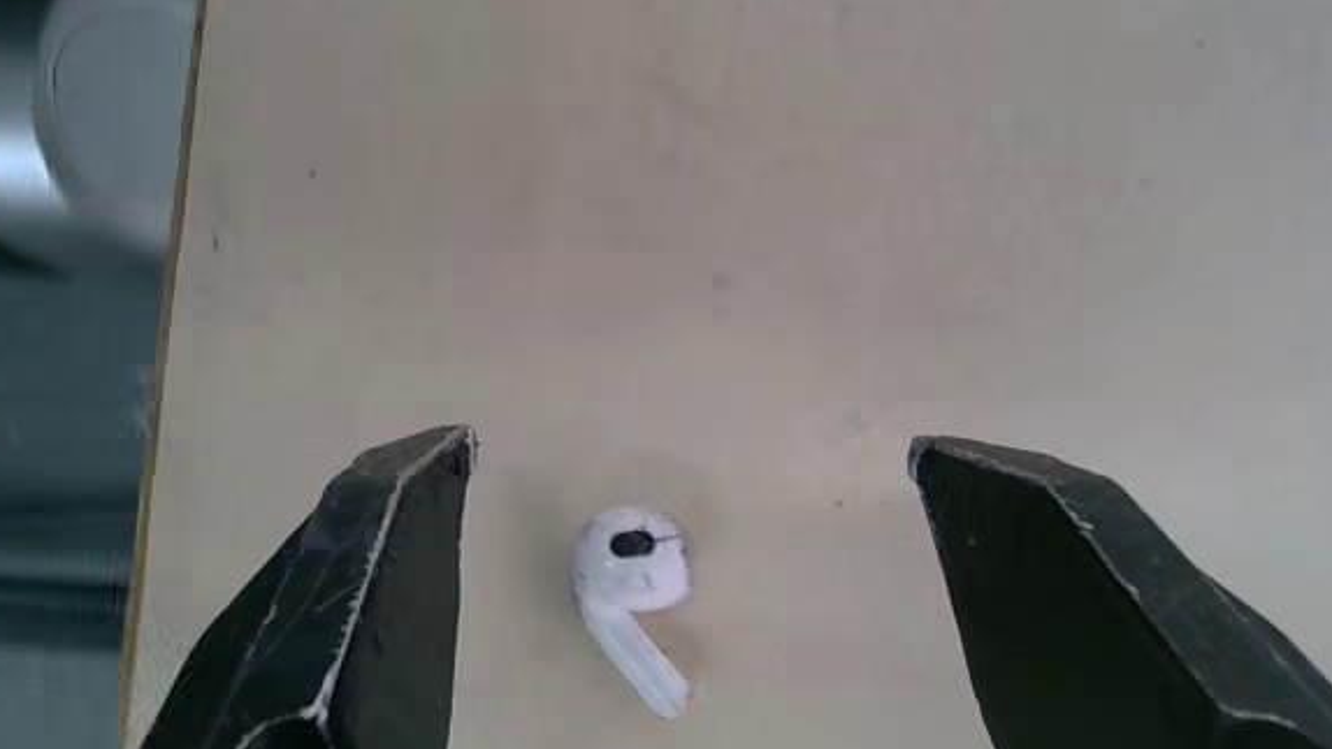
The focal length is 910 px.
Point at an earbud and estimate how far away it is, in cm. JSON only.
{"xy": [630, 566], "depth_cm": 12.9}
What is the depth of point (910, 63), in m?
0.134
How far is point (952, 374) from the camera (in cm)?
13.4
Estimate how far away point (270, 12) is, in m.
0.128
